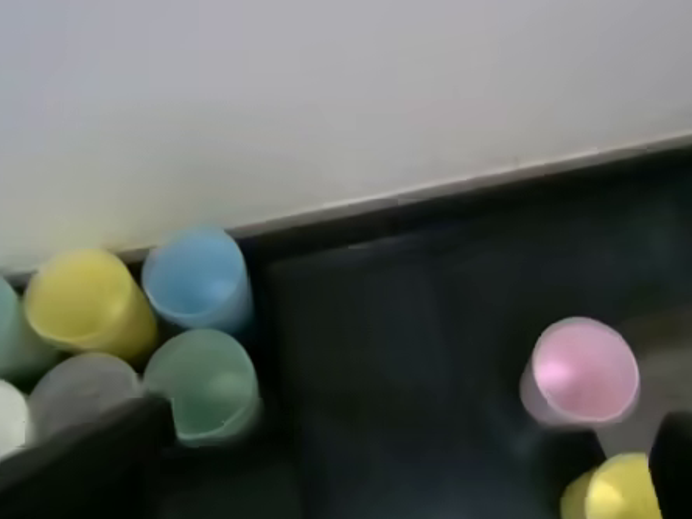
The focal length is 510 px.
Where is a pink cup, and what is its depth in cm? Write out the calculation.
Position in the image: (582, 370)
Opposite edges: (551, 405), (620, 336)
Apparent size = sqrt((620 - 551)^2 + (405 - 336)^2) = 98 px
True size: about 7.8 cm
Distance = focal length * true size / apparent size = 510 * 7.8 / 98 = 40.6 cm
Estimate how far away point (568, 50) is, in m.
0.363
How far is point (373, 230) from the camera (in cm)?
47.4
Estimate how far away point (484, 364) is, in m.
0.456
